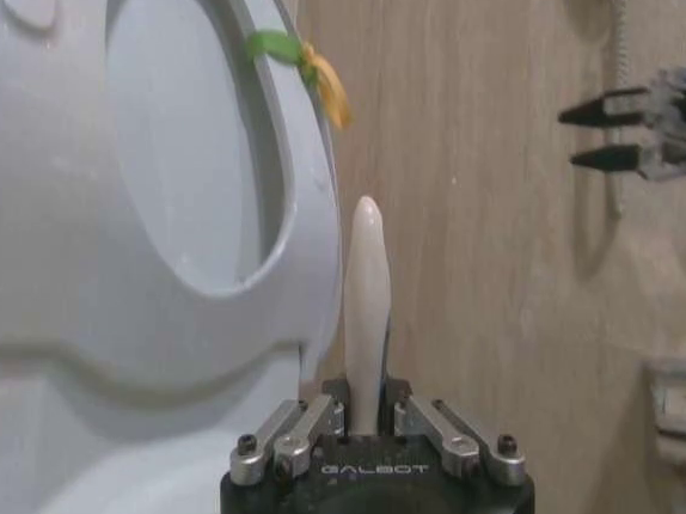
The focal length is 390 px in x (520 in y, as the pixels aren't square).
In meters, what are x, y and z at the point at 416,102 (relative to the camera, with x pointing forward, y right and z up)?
(0.816, 0.154, 0.245)

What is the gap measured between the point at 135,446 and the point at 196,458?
0.065 meters

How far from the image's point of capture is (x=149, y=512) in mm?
299

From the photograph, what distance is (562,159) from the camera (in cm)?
65.1

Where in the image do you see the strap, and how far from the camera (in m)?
(305, 62), 0.505 m

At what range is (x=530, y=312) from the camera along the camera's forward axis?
0.644 m

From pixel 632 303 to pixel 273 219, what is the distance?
0.540 metres

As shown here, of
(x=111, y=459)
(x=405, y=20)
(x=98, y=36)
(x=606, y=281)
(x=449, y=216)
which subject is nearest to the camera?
(x=98, y=36)

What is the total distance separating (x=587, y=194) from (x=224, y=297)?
0.585 metres

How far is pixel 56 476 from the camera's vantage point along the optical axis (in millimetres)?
261

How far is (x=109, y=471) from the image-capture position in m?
0.296

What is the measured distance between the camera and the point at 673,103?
295 mm

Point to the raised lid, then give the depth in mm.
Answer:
(36,194), 210 mm

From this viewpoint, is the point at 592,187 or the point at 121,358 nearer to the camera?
the point at 121,358

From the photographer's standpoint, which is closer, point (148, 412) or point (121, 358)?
point (121, 358)

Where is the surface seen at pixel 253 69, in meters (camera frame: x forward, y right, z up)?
(0.470, -0.108, 0.169)

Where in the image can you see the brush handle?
[366, 319]

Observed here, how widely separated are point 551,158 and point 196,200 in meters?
0.578

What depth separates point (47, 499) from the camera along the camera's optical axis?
0.254 meters

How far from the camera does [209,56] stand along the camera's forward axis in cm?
44.0
